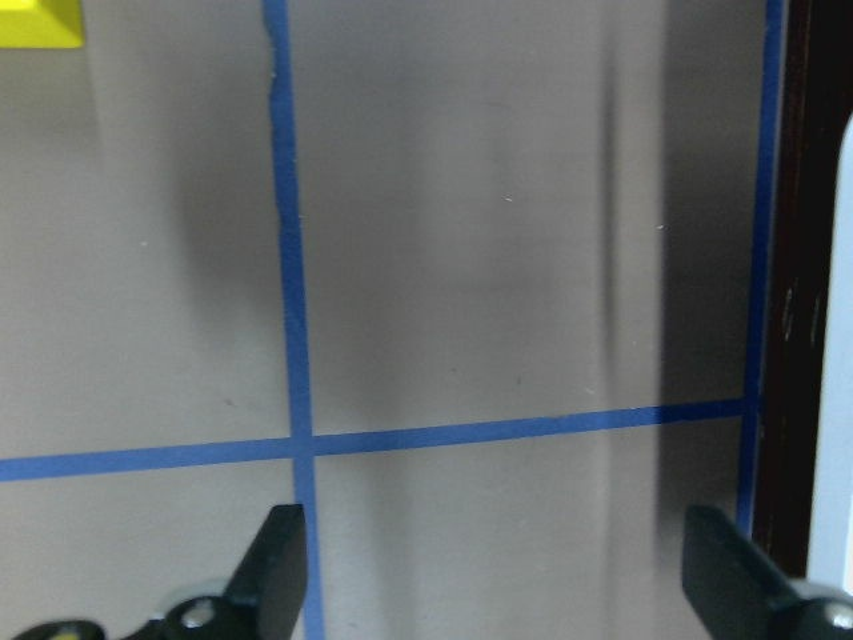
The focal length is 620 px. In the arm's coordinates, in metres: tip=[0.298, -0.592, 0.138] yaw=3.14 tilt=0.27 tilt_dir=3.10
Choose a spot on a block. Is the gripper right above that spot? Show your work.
Block: at (31, 23)
Spot straight below the gripper: (388, 339)
Error right in the picture ≈ -0.127 m
Error up in the picture ≈ 0.130 m
Picture right, in the arm's axes = (cos(yaw), sin(yaw)) = (cos(3.14), sin(3.14)) = (-1.000, 0.002)
Picture up, in the arm's axes = (-sin(yaw), cos(yaw)) = (-0.002, -1.000)
Move = error right * picture right + error up * picture up = -0.127 * (-1.000, 0.002) + 0.130 * (-0.002, -1.000) = (0.127, -0.130) m
Target = tip + move = (0.298, -0.592) + (0.127, -0.130) = (0.425, -0.722) m
Distance to move = sqrt(0.127^2 + (-0.130)^2) = 0.182 m
Lined up (within 0.02 m)? 0.182 >= 0.02, so no
